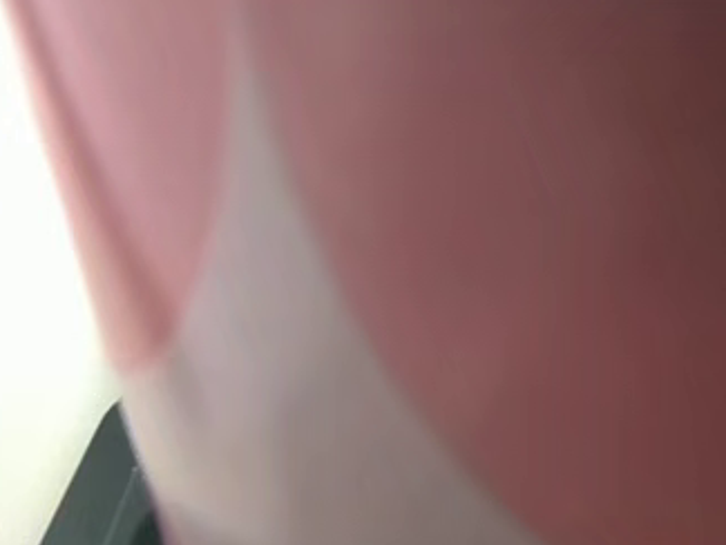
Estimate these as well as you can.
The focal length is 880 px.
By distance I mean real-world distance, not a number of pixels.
- direct distance the spot at (454,226)–the spot at (349,476): 3 cm.
- the spot at (309,97) z distance from camera: 12 cm.
- estimated 3D distance, the spot at (550,441) to the spot at (369,56): 6 cm.
- the spot at (550,441) z distance from camera: 9 cm.
- the spot at (349,476) camera depth: 9 cm.
- closer: the spot at (298,12) or the spot at (454,226): The spot at (454,226).
- the spot at (278,273) distance from lens: 14 cm.
